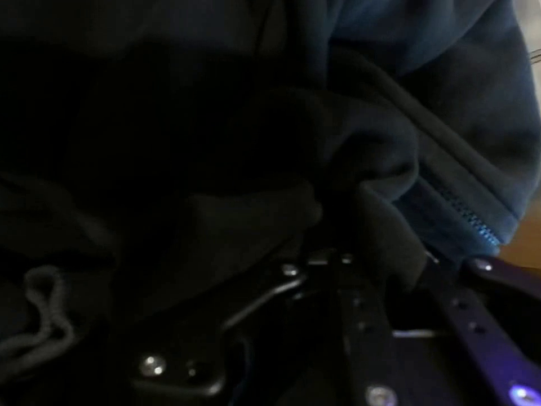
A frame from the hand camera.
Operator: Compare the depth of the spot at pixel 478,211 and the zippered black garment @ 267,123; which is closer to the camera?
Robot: zippered black garment @ 267,123
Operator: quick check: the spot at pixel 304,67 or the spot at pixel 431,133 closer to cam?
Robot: spot at pixel 304,67
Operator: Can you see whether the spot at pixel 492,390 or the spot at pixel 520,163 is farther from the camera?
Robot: spot at pixel 520,163
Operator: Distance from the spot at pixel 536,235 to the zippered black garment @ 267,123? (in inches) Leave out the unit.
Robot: 9.6
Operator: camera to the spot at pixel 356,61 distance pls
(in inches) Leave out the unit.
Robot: 6.3
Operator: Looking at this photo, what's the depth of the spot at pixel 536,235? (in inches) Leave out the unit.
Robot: 11.2
